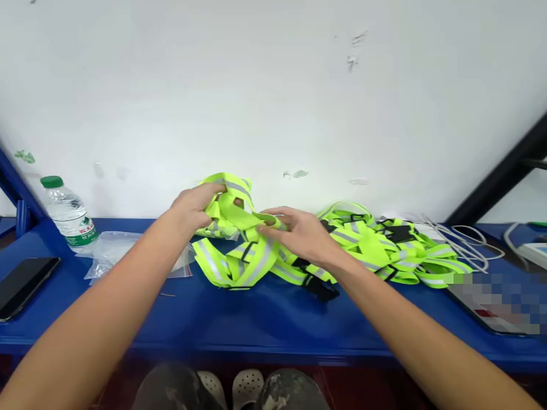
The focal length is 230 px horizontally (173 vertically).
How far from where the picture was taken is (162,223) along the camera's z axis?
0.799 feet

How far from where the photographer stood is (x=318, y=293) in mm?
425

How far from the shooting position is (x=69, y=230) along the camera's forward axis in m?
0.359

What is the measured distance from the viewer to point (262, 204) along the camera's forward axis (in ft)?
2.797

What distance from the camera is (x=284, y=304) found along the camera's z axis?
478mm

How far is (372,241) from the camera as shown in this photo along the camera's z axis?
50.9cm

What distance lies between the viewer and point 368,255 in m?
0.493

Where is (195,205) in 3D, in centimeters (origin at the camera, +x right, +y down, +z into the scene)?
(-9.8, 0.1, 27.5)

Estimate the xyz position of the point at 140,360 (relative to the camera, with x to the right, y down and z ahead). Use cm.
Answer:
(-34.1, 54.3, 50.7)

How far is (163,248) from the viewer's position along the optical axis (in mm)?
226

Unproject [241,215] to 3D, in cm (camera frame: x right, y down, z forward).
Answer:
(-4.8, 2.1, 33.0)

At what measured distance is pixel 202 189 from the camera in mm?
294
